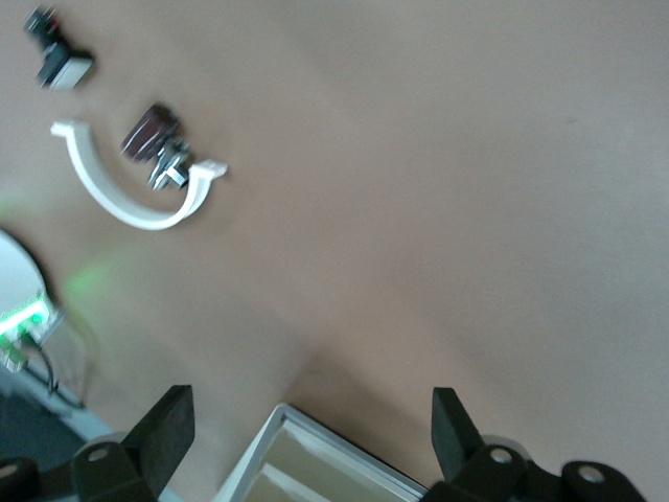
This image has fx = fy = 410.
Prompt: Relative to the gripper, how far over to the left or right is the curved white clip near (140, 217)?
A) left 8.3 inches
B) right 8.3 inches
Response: A) left 8.3 inches

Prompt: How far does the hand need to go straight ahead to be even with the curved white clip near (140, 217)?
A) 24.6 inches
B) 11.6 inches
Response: B) 11.6 inches

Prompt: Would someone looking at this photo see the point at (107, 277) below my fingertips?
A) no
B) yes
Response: A) no

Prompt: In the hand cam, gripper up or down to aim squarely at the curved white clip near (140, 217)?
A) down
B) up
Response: B) up

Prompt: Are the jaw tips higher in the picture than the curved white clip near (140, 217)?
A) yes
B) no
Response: B) no

